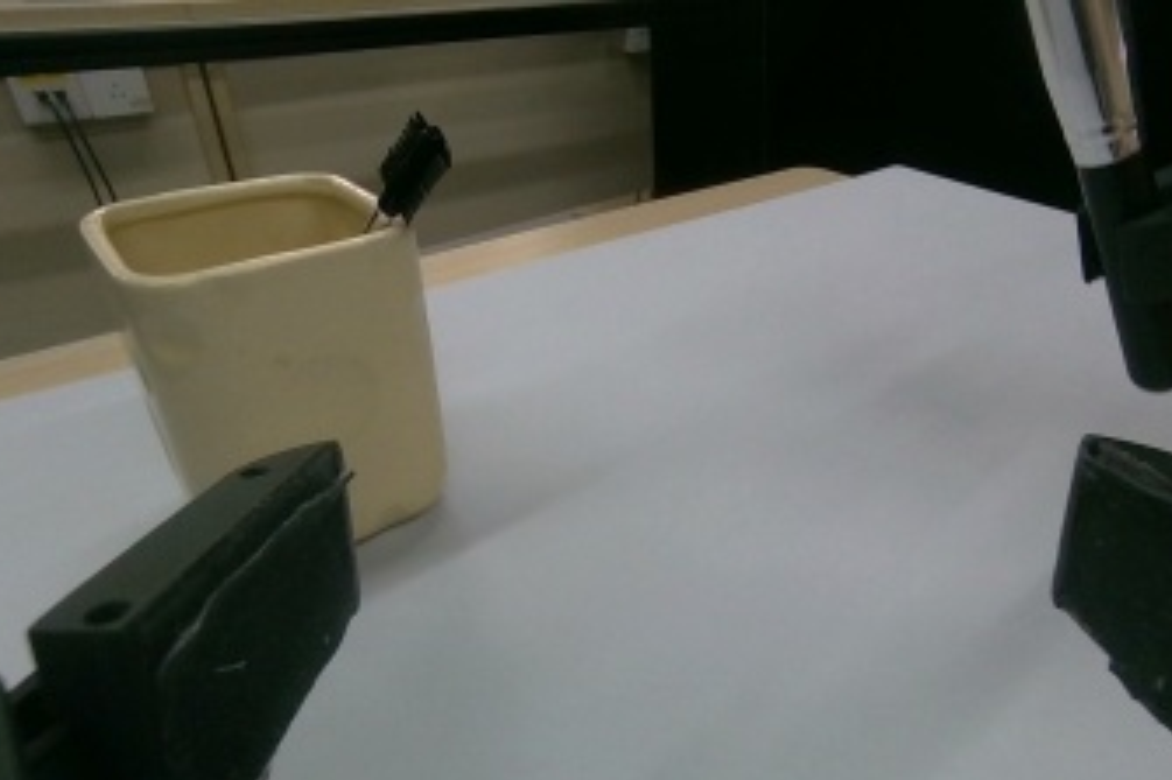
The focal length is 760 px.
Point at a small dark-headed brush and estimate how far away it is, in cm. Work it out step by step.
Position in the image: (414, 166)
Opposite edges: (380, 215), (437, 131)
Size in pixels = √((437 - 380)² + (215 - 131)²) = 102 px
Real size ≈ 3.0 cm
Depth = focal length × real size / size in pixels = 760 × 3.0 / 102 = 22.4 cm
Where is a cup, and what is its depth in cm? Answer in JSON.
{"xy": [267, 292], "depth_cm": 20.2}
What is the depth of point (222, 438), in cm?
21.4
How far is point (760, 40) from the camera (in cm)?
142.1
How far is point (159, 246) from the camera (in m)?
0.246
